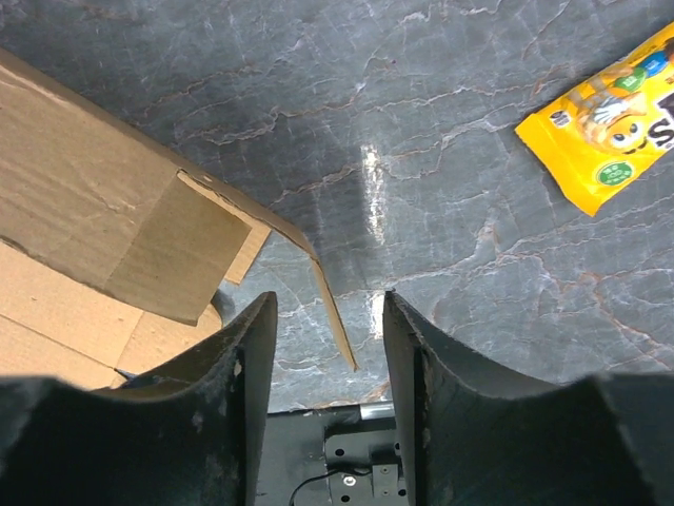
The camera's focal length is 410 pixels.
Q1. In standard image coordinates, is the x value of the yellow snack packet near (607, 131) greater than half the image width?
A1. yes

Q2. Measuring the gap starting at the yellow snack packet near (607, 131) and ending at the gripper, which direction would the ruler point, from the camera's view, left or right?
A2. left

